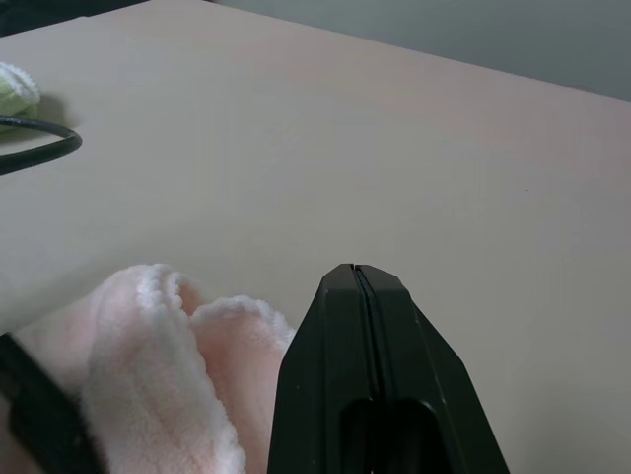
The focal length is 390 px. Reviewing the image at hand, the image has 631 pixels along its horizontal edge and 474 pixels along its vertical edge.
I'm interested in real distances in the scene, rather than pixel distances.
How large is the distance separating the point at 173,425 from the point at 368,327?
0.307 feet

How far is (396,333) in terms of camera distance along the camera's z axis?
0.217 feet

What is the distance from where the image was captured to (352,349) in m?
0.064

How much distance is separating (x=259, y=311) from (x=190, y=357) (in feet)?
0.100

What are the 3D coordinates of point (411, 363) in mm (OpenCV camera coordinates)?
(17, 20, 62)

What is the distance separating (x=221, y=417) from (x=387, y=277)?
0.080 m

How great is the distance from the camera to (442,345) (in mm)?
66

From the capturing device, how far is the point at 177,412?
12.9 cm

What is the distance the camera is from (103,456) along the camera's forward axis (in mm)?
129

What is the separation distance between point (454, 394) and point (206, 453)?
0.092 metres

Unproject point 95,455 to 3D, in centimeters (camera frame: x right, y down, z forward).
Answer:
(-7.2, 7.4, 12.9)

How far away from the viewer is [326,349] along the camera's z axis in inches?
2.52

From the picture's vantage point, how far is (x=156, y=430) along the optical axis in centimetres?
12.9

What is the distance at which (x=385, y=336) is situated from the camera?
6.6 centimetres

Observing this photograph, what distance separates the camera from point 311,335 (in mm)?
68

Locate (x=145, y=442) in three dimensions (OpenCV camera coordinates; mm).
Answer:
(-55, 68, 128)
